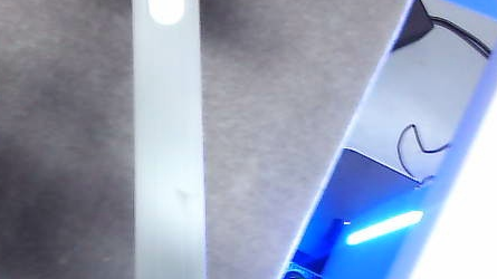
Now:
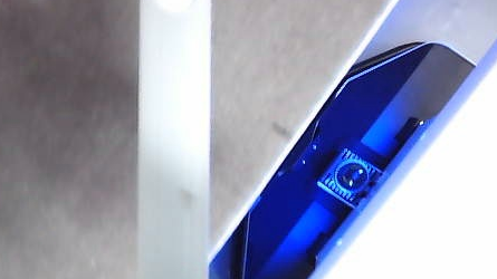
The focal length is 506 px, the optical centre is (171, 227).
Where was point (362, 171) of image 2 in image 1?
[301, 278]
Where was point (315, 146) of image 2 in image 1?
hidden
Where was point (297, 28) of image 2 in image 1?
[218, 266]
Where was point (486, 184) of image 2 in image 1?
out of view
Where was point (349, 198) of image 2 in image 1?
out of view
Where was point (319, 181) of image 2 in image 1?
out of view
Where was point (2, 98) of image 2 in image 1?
out of view
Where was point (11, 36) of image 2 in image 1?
out of view
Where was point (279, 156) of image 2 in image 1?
out of view
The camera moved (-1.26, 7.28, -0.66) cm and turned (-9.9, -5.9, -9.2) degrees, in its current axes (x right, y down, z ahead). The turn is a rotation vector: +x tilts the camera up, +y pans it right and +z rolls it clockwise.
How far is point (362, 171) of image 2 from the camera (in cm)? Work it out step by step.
Match in image 1: (301, 278)
Lens distortion: small
Corrected for the turn = (301, 278) rotated by (9.9, 5.9, 9.2) degrees = (354, 216)
Disparity in y = 216 - 171 = 45 px
Pixels from centre = 216 - 227 = -11 px
Depth = (focal length * move down - pixels from centre * move ahead) / disparity = (506 * 7.28 - (-11) * (-0.66)) / 45 = (3683.68 - 7.26) / 45 = 3676.42 / 45 = 81.7 cm
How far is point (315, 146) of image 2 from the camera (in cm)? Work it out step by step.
Match in image 1: hidden, so can't triangulate
Estimated depth ~ 84.8 cm
